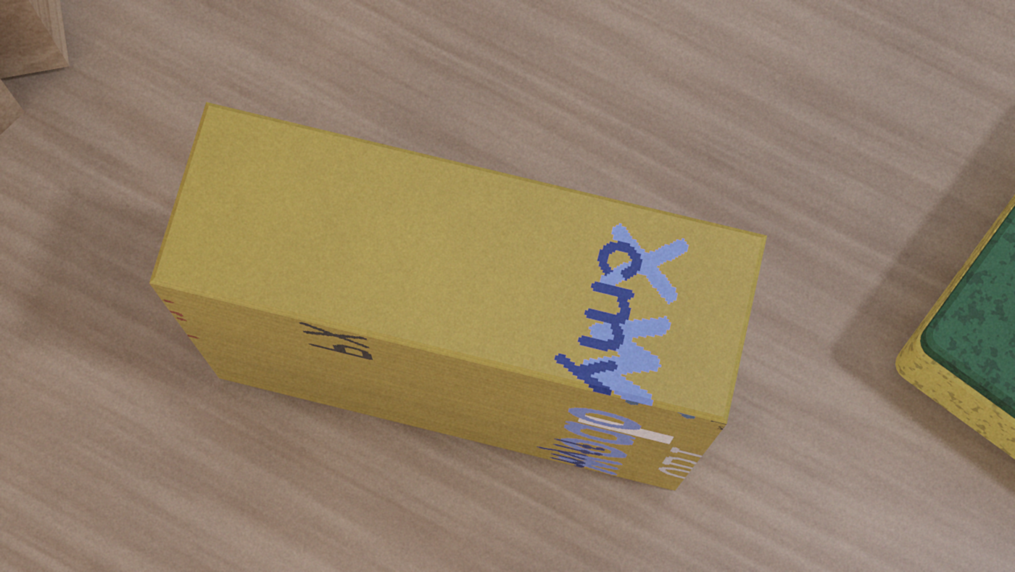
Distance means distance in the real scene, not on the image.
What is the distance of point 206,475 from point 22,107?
0.084 m

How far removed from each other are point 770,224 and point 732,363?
0.085 meters

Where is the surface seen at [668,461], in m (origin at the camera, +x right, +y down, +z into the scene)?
(0.028, 0.030, 0.285)

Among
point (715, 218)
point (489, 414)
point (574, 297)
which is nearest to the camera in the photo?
point (574, 297)

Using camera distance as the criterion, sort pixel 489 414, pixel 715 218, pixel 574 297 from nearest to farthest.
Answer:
pixel 574 297 < pixel 489 414 < pixel 715 218

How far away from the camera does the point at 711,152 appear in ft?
1.084

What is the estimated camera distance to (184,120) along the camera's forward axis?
330mm

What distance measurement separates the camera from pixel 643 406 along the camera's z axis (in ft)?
0.813

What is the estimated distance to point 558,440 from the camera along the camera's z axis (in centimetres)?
29.2

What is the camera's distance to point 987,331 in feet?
0.968

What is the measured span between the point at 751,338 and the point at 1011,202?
0.184 feet

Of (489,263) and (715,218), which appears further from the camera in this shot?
(715,218)

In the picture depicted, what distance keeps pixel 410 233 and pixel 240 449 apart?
81 millimetres

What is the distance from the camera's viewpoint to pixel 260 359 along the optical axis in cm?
28.7

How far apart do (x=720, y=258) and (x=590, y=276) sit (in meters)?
0.020

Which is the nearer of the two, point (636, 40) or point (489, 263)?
point (489, 263)

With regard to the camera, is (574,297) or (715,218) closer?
(574,297)

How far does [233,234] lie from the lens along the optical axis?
251mm

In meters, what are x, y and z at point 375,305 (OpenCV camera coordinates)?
(-0.020, 0.003, 0.249)

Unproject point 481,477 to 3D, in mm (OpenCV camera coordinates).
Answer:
(-5, 36, 313)

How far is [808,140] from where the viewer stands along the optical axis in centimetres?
33.1

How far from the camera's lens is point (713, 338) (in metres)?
0.248
